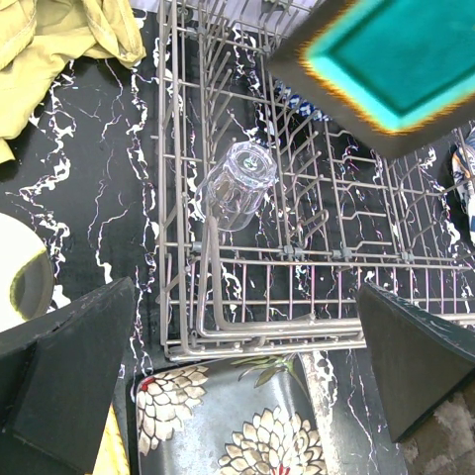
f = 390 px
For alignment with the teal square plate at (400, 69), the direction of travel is right.
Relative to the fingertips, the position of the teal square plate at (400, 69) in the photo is higher.
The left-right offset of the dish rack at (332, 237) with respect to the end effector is 11.3cm to the right.
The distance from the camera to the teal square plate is 36.2cm.
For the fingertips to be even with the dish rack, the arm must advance 28.1cm.
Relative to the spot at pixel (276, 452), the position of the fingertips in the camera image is higher.
